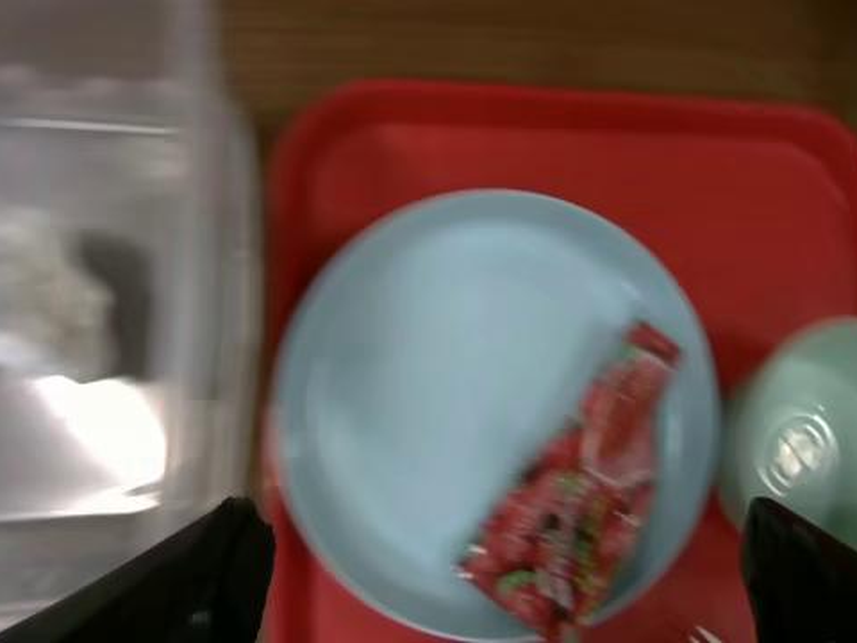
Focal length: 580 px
Q1. What direction, left or right, puts the gripper in line with the pale blue plate seen at column 438, row 359?
a. right
b. left
A1. b

Q2. Tell me how much farther the gripper must advance to line up with the pale blue plate seen at column 438, row 359.
a. 26.0 cm
b. 15.3 cm
c. 9.0 cm
d. 5.3 cm
A2. b

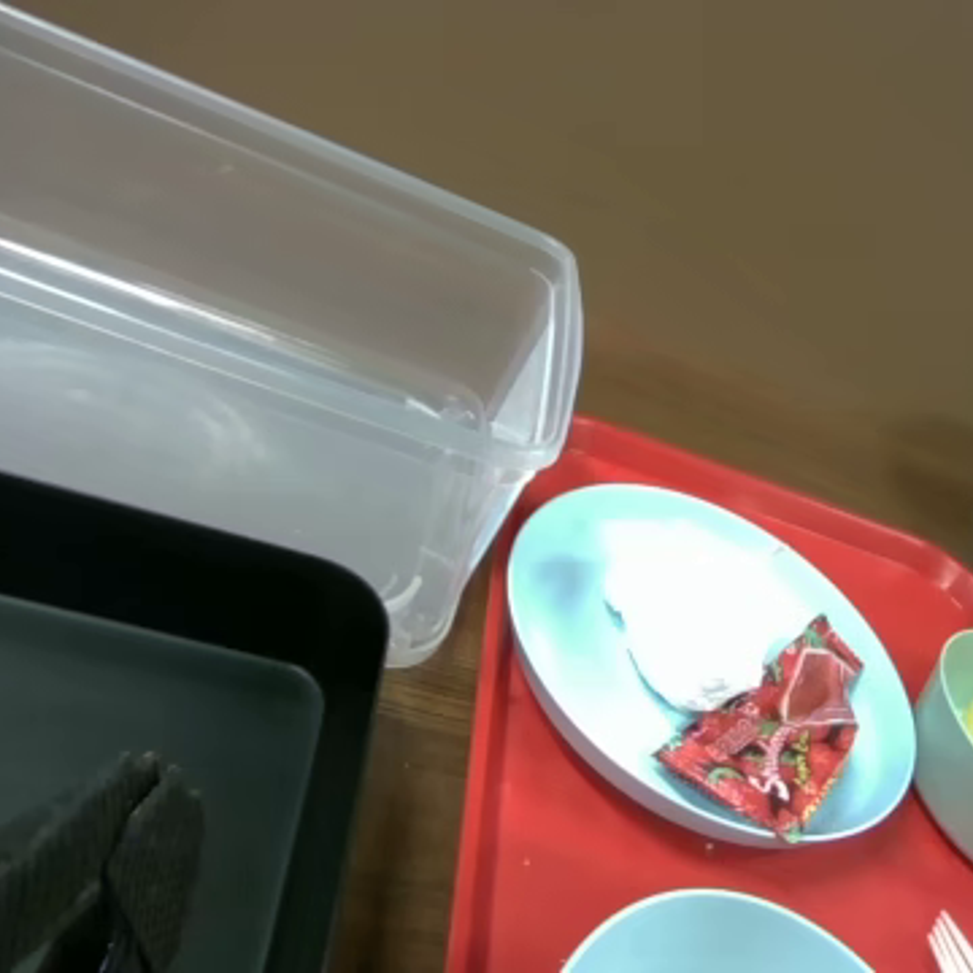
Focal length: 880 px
Q3. What direction, left or right, puts the gripper in line with the tub seen at column 155, row 355?
a. left
b. right
A3. a

Q4. Tell me how much farther the gripper must advance to line up with the plate seen at column 563, row 585.
a. 24.6 cm
b. 15.7 cm
A4. a

